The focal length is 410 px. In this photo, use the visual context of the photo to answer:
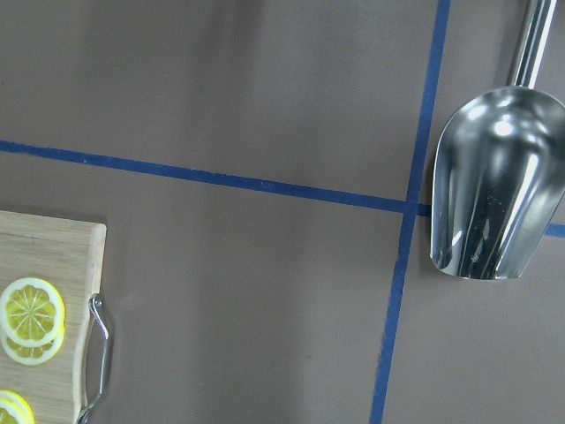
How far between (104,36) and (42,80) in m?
0.071

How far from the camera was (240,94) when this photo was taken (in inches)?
13.97

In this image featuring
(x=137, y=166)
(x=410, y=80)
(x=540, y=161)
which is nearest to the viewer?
(x=540, y=161)

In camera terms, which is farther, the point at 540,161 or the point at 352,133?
the point at 352,133

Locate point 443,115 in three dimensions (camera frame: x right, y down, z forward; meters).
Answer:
(0.133, -0.079, 0.339)

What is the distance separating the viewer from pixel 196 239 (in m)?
0.359

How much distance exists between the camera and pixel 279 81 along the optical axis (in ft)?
1.154

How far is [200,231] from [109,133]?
4.79 inches

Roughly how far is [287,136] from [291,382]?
0.693 feet

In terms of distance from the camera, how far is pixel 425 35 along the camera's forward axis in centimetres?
34.0

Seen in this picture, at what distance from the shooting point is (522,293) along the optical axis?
1.092 ft

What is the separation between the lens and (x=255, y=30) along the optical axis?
0.354 m

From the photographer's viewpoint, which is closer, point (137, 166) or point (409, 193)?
point (409, 193)

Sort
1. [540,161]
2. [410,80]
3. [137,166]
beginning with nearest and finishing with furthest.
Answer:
[540,161]
[410,80]
[137,166]

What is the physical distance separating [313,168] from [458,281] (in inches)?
6.00

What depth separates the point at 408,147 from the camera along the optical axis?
0.342 metres

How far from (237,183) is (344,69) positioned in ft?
0.436

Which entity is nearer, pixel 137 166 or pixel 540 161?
pixel 540 161

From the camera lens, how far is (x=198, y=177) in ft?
1.177

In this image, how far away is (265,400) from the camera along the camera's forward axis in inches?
13.90

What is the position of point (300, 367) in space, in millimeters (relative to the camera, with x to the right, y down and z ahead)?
(15, 134, 350)

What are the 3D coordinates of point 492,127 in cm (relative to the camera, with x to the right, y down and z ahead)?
(15.5, -6.2, 30.3)

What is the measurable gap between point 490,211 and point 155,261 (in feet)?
0.917
